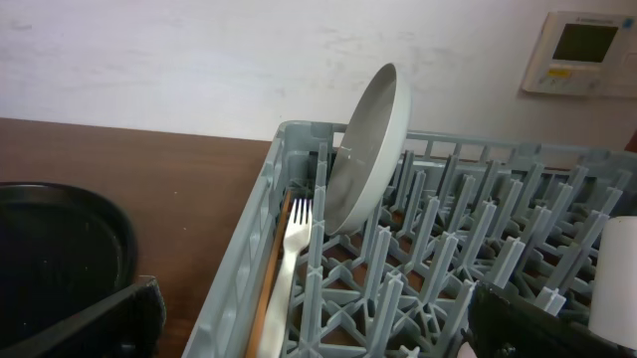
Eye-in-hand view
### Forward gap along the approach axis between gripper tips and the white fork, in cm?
The forward offset of the white fork from the gripper's fingertips along the tool axis is 20 cm.

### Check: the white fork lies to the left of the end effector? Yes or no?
yes

